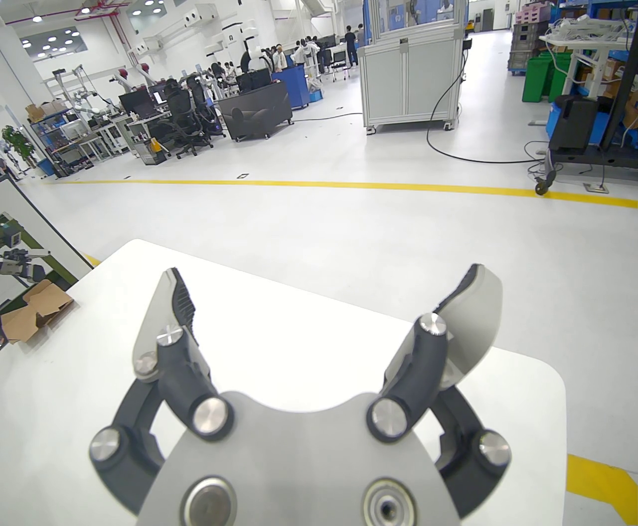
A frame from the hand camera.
Q1. How far is the surface at (402, 166) from where the picture was taken? Roughly is fine. Use a full sentence.
A1. The z-distance from the camera to the surface at (402, 166) is 6 ft.

Q2. At what distance from the camera does the surface at (255, 221) appear? Roughly is fine. Use a full sentence.
A2. The surface at (255, 221) sits 5 ft from the camera.

Q3. I'm trying to tell which is farther from the camera, the surface at (408, 42) or the surface at (260, 265). Use a full sentence.
A3. Comparing the surface at (260, 265) and the surface at (408, 42), the more distant object is the surface at (408, 42).

Q4. The surface at (119, 232) or the surface at (522, 387): which one is farther away from the camera? Use a full sentence.
A4. Between the surface at (119, 232) and the surface at (522, 387), the one lying at greater depth is the surface at (119, 232).

Q5. Give me the direct distance from the surface at (119, 232) to the surface at (408, 42). Roughly is fine. Use a full sentence.
A5. Measured point to point, the surface at (119, 232) and the surface at (408, 42) are 9 ft apart.

